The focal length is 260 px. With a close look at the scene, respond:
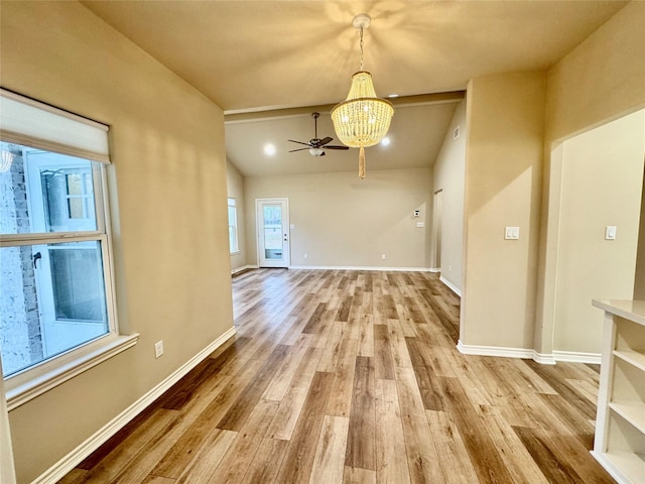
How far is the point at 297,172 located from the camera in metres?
7.21

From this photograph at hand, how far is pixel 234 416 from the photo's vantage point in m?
1.79

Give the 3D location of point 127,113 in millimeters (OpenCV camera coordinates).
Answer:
(-1328, -875, 1805)

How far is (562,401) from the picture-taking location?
1912 millimetres

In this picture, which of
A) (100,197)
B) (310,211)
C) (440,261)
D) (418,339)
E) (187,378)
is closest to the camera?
(100,197)

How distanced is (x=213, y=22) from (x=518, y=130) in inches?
103

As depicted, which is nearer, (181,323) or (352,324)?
(181,323)

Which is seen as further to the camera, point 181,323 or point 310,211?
point 310,211

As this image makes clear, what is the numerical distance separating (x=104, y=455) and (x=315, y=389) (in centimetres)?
132

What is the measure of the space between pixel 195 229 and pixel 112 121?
103 cm

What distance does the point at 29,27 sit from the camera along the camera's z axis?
128 centimetres

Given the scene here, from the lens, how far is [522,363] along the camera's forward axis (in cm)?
244

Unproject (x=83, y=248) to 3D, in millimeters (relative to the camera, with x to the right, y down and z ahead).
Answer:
(-1517, 42, 1680)

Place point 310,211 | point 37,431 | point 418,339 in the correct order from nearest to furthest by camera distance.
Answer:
point 37,431 → point 418,339 → point 310,211

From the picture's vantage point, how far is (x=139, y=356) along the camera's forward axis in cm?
189

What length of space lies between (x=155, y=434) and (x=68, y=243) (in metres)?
1.29

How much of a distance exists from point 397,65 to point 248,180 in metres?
6.06

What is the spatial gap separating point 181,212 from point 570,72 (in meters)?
3.33

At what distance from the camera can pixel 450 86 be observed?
8.45ft

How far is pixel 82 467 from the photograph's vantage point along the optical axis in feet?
4.73

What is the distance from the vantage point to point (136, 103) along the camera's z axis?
73.7 inches

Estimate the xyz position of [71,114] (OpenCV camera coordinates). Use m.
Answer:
(-1.39, -0.71, 1.47)

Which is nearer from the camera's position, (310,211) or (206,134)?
(206,134)
